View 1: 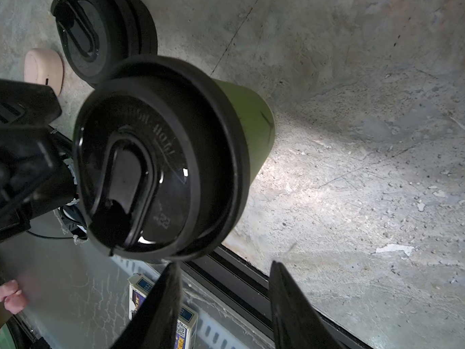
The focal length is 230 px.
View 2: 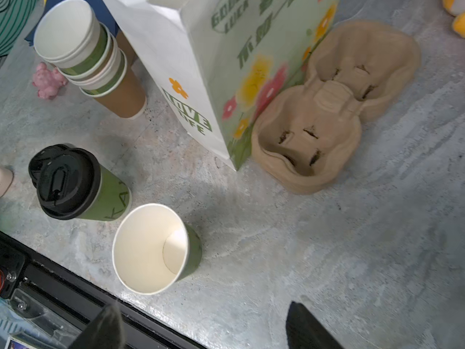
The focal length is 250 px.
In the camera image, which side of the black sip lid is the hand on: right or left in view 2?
right
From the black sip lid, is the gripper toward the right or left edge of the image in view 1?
right
